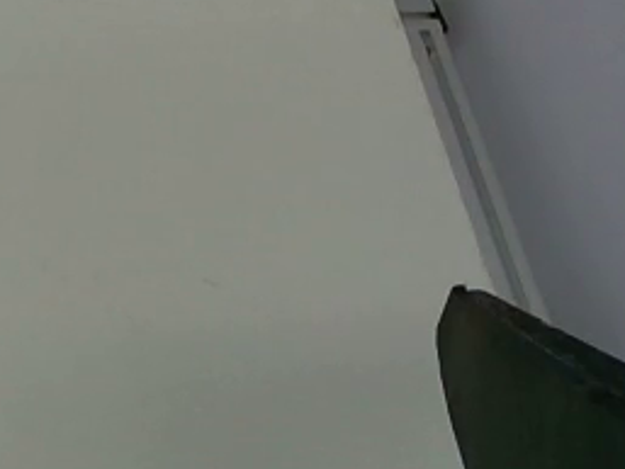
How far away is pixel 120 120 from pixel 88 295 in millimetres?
131

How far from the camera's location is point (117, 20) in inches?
26.31

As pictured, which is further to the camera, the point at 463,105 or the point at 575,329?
the point at 463,105

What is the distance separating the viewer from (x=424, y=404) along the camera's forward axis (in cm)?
57.4

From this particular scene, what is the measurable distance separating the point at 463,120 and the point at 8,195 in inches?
13.18

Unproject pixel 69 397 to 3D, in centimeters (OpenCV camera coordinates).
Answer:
(-13.4, 9.0, 52.2)

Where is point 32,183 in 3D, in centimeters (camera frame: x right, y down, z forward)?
(-17.5, -3.2, 58.4)

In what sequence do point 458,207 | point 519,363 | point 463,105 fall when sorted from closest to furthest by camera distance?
point 519,363 < point 458,207 < point 463,105

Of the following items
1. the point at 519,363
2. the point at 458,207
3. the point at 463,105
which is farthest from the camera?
the point at 463,105

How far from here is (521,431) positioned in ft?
0.398

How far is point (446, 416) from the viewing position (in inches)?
22.55

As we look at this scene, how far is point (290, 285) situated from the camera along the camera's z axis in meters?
0.592

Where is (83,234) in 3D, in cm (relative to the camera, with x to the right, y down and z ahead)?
(-14.0, 0.0, 57.5)

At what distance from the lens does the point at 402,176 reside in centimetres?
65.5

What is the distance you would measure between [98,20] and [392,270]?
27.0 cm

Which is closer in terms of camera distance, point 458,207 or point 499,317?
point 499,317

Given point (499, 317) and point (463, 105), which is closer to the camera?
point (499, 317)

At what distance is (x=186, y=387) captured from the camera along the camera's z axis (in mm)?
542

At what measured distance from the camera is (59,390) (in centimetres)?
52.2

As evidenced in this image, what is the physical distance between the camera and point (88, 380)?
0.530 meters

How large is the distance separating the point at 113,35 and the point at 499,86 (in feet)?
0.939

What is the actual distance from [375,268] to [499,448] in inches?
19.08
